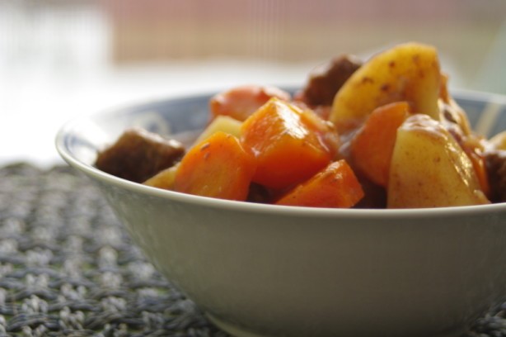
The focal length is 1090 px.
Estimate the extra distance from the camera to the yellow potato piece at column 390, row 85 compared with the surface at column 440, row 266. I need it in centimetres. 6.6
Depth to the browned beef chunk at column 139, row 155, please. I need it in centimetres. 35.3
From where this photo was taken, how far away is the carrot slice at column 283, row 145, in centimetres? 31.9
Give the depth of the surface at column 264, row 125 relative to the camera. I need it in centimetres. 32.8
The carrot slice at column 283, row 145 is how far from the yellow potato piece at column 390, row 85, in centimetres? 5.8
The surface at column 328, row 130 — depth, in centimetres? 33.9
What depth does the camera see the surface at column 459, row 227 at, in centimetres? 28.5
